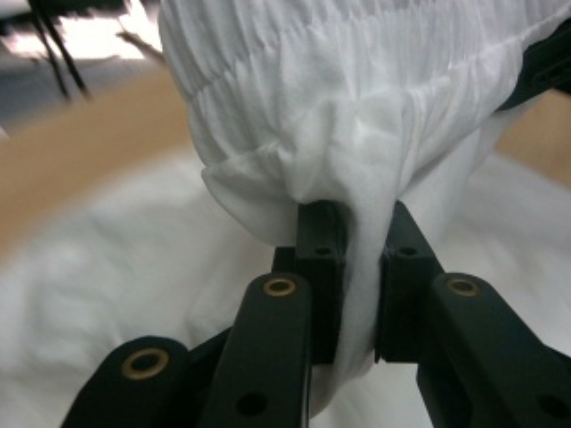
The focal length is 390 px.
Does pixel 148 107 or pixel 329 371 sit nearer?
pixel 329 371

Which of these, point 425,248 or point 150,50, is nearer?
point 425,248

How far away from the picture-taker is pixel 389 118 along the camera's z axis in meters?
0.09

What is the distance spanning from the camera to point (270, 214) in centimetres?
11.2

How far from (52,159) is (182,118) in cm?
12.4

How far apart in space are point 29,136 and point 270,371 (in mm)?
435

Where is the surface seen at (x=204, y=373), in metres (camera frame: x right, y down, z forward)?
(-0.014, 0.027, 0.066)

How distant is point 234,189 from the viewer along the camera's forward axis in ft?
0.38

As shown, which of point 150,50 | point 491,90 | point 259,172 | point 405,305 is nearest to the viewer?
point 405,305

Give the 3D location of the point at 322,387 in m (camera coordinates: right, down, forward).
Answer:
(0.008, 0.039, 0.086)

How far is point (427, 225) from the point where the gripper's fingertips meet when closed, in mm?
41

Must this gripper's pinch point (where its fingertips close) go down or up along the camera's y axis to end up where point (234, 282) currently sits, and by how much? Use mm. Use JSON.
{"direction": "down", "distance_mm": 40}

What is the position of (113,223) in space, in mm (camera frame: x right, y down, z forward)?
(-135, 8, 315)

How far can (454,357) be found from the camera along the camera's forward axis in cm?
5.9

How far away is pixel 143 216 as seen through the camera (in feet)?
1.04

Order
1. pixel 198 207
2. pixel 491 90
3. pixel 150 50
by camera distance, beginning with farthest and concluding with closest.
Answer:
pixel 150 50 > pixel 198 207 > pixel 491 90

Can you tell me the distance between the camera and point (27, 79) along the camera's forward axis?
166.0cm

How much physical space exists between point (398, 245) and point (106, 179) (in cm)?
32.7

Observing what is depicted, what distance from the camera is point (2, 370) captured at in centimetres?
24.2

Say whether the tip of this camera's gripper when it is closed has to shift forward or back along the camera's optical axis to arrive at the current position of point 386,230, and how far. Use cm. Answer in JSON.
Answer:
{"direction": "back", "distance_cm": 2.8}

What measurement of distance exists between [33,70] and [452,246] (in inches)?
77.33

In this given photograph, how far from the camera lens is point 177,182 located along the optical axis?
343 millimetres

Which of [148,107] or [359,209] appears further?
[148,107]

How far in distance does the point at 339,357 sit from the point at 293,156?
4.6 centimetres

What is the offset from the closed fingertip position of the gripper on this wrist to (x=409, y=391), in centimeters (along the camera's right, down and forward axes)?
(5.4, 9.5, 10.5)

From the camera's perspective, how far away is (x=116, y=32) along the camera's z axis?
1947mm

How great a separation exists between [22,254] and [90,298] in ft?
0.24
